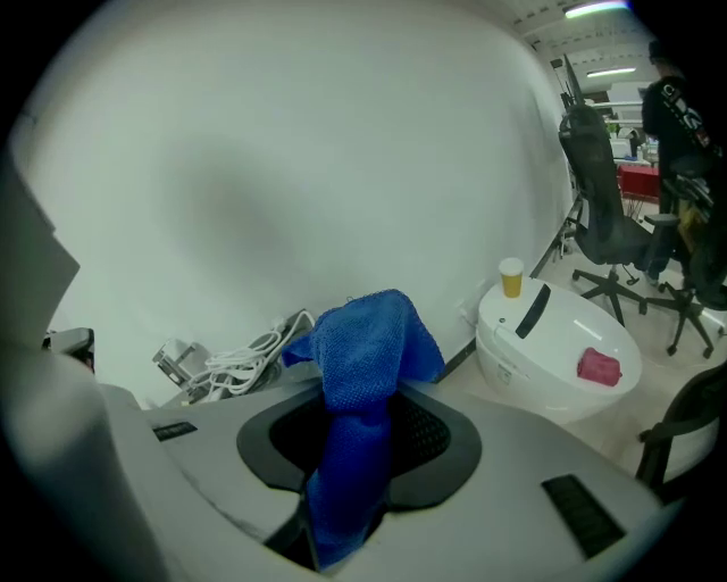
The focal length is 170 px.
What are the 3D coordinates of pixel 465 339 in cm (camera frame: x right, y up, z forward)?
(56.3, -25.7, 86.4)

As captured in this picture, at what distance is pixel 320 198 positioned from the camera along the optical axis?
489 millimetres

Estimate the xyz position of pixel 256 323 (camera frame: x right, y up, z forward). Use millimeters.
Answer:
(-360, -100, 514)

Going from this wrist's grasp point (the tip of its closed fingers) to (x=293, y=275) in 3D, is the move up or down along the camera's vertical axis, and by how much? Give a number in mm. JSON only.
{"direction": "up", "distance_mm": 109}

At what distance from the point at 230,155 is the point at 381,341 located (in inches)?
26.77

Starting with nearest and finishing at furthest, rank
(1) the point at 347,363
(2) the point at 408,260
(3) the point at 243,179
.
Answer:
(1) the point at 347,363 → (3) the point at 243,179 → (2) the point at 408,260

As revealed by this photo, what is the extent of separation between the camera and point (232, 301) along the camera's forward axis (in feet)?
1.57

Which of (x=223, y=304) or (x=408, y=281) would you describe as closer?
(x=223, y=304)

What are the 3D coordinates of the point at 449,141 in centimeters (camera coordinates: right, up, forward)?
(37.5, 67.1, 56.7)

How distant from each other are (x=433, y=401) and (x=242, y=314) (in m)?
0.61

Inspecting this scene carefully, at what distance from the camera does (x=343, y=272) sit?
57.5cm

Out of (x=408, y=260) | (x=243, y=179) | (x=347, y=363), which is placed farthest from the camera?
(x=408, y=260)

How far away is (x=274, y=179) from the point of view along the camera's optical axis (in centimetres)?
43.3

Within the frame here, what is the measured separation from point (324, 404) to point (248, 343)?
0.59 meters

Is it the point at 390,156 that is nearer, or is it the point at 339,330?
the point at 339,330

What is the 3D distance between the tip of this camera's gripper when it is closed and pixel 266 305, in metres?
0.51

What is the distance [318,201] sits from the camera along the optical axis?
19.31 inches

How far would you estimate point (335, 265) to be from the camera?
22.13 inches

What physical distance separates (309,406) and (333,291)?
517 millimetres

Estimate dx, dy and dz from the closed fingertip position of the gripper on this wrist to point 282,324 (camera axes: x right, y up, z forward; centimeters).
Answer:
(-23.4, -3.9, 36.8)

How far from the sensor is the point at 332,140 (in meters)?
0.44

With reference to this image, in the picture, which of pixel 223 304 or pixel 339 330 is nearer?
pixel 339 330

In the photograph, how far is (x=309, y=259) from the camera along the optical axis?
53.1cm

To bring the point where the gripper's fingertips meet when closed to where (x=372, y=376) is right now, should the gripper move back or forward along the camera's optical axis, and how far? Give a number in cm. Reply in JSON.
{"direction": "back", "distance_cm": 2.8}

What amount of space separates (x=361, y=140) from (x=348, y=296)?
0.54m

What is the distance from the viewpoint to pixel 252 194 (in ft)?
1.40
